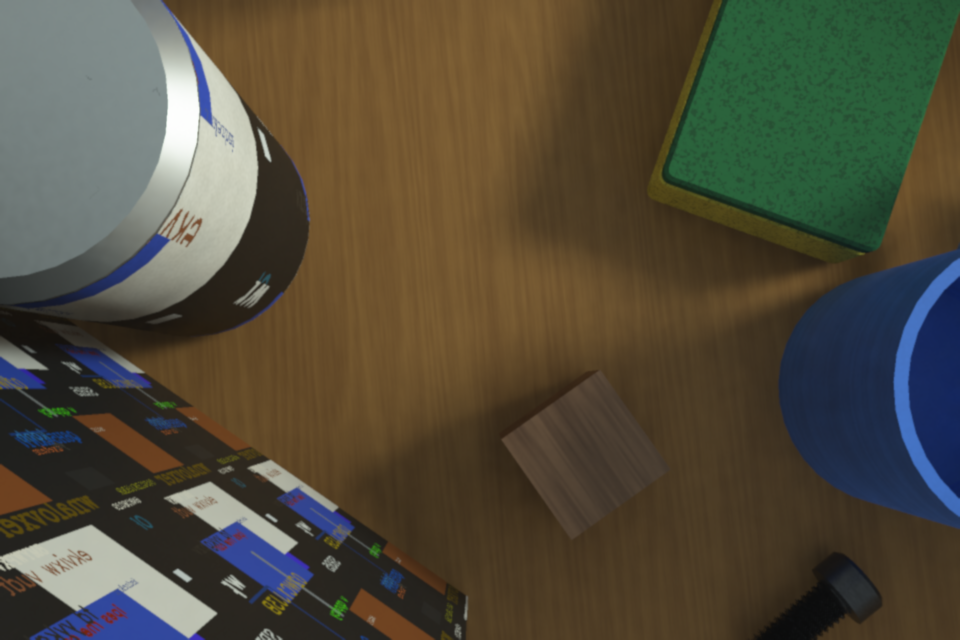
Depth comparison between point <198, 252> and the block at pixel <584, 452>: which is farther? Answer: The block at pixel <584, 452>
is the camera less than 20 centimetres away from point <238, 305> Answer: No
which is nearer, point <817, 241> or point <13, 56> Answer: Point <13, 56>
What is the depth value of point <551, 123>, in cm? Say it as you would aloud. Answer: Twenty-nine centimetres
